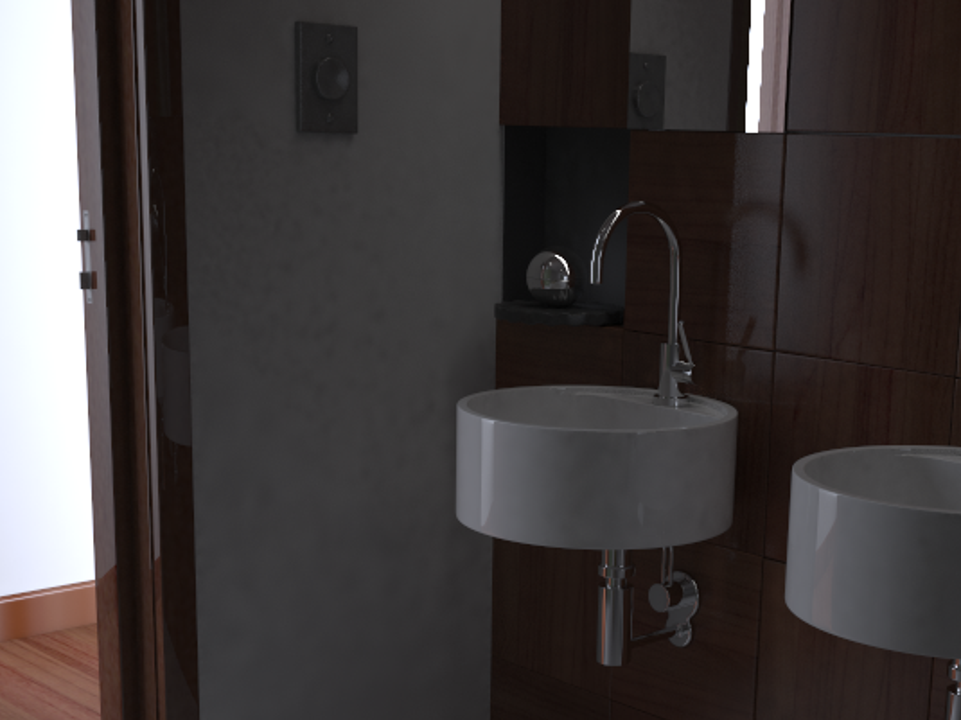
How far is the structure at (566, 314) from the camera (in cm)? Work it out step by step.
Opposite edges: (494, 309), (623, 318)
Actual span ≈ 21.8 cm
Apparent span = √((623 − 494)² + (318 − 309)²) = 129 px
Focal length ≈ 1590 px
Distance = focal length × actual span / apparent span = 1590 × 21.8 / 129 = 268.7 cm
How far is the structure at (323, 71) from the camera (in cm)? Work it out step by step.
Opposite edges: (326, 23), (327, 133)
Actual span ≈ 17.0 cm
Apparent span = √((327 − 326)² + (133 − 23)²) = 110 px
Distance = focal length × actual span / apparent span = 1590 × 17.0 / 110 = 245.7 cm
